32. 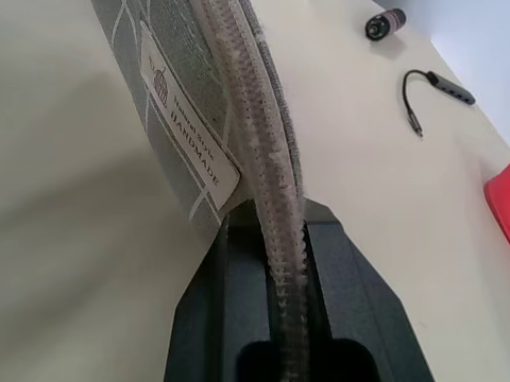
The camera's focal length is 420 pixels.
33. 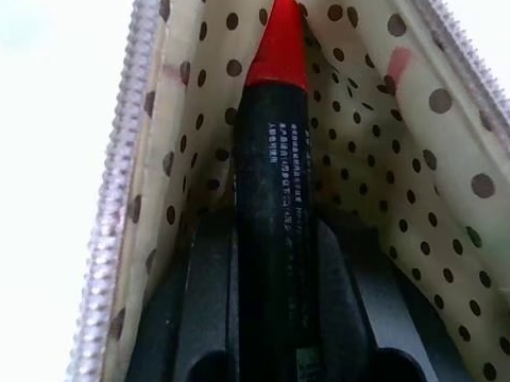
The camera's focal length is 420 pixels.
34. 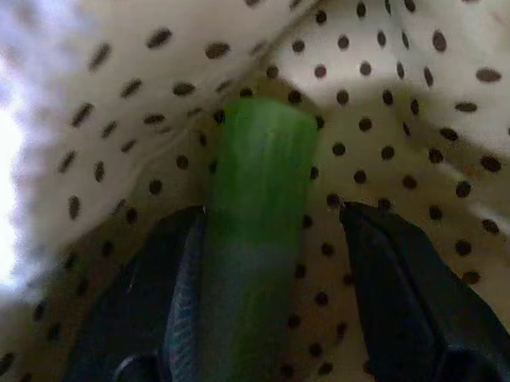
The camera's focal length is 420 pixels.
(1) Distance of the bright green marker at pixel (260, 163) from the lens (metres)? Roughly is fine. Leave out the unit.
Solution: 0.10
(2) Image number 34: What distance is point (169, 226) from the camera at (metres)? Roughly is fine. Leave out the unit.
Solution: 0.08
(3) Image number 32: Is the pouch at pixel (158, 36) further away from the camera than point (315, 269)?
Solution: yep
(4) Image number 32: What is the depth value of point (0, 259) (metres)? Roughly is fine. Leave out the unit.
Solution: 0.13
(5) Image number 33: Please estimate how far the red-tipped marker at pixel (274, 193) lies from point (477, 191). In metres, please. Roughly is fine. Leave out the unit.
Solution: 0.04
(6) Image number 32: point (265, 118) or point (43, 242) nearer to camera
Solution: point (265, 118)
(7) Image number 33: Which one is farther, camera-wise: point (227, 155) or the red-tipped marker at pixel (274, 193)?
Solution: point (227, 155)
